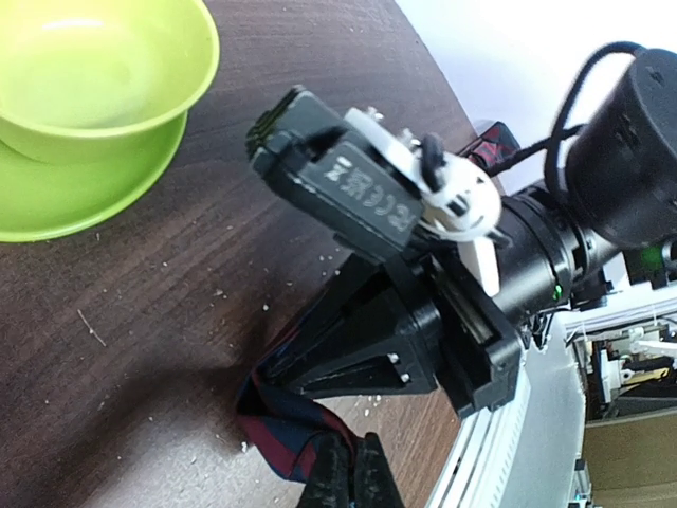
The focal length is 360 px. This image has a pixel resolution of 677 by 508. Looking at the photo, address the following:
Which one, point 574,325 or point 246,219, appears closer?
point 246,219

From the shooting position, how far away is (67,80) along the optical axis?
0.371ft

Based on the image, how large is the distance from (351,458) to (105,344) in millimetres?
108

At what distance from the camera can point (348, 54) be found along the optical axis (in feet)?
1.058

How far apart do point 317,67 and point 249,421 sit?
27.7cm

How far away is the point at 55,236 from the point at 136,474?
0.100 m

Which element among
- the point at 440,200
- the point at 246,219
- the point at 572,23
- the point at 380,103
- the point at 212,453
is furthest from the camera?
the point at 572,23

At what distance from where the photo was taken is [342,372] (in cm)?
15.4

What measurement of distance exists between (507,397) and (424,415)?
0.453 ft

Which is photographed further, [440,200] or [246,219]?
[246,219]

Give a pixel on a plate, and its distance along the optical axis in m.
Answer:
(63, 195), 0.112 m

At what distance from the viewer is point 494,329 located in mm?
111

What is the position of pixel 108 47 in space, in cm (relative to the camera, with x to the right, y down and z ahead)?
(-11.8, -10.7, 12.5)

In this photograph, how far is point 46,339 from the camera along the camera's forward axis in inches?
4.02

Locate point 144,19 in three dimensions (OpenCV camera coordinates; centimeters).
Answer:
(-9.9, -11.9, 12.6)

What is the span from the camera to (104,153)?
0.105m

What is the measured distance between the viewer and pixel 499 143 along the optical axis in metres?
0.588

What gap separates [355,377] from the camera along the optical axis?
15.4cm
